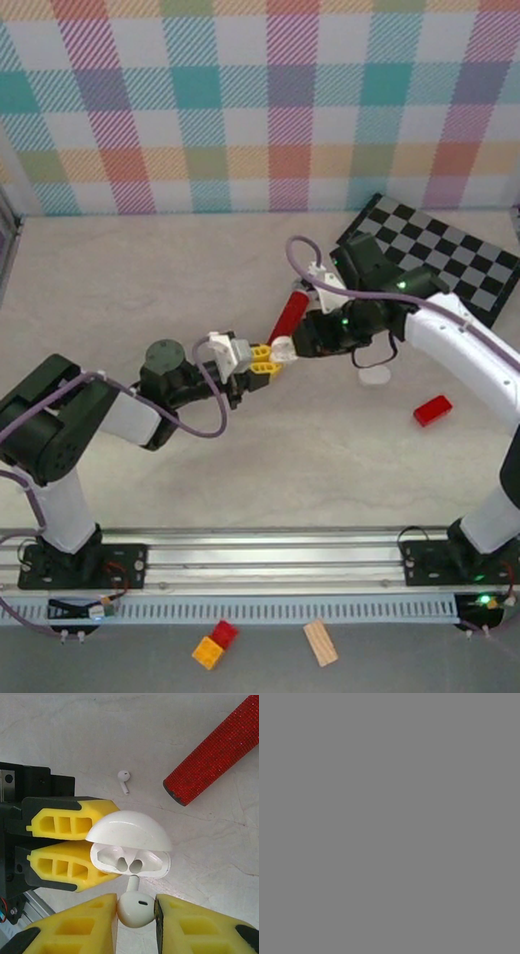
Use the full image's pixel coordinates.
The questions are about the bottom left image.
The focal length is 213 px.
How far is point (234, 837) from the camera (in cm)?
23.2
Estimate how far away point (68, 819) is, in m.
0.135
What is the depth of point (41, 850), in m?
0.139
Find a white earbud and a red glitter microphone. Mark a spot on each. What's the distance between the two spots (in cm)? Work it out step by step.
White earbud: pixel (136, 909), depth ≈ 8.9 cm
Red glitter microphone: pixel (235, 746), depth ≈ 19.8 cm
Gap across the image ≈ 14.5 cm
Depth gap = 19.8 - 8.9 = 10.9 cm
Distance = sqrt(gap across the image^2 + depth gap^2) = sqrt(14.5^2 + 10.9^2) = 18.1 cm
